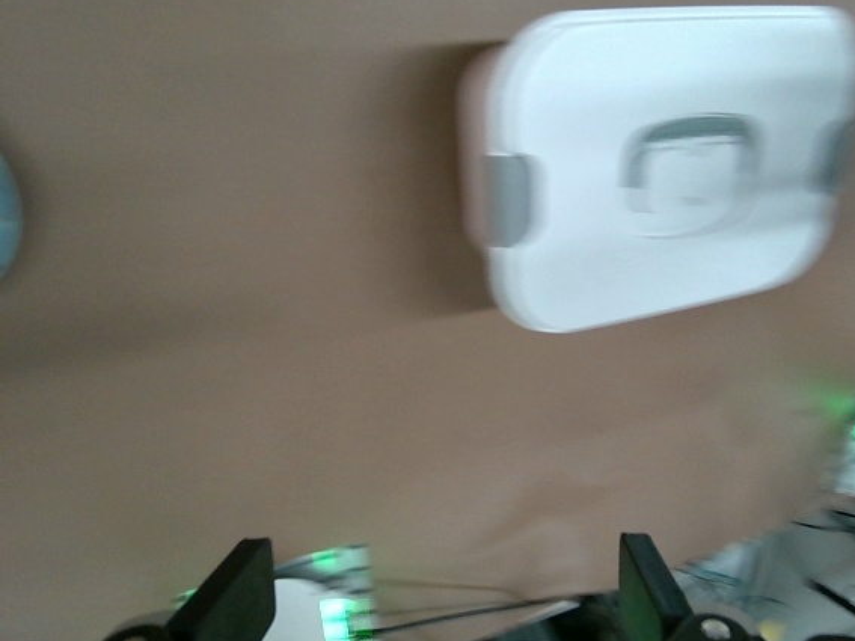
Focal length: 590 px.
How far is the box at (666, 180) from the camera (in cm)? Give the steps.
Actual size ≈ 24.4 cm
Edges: (659, 8), (672, 311)
Size in pixels = √((672 − 659)² + (311 − 8)²) = 303 px
Depth = focal length × actual size / size in pixels = 590 × 24.4 / 303 = 47.5 cm
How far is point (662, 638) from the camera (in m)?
0.113
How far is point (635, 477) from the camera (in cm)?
85.0
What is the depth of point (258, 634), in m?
0.142
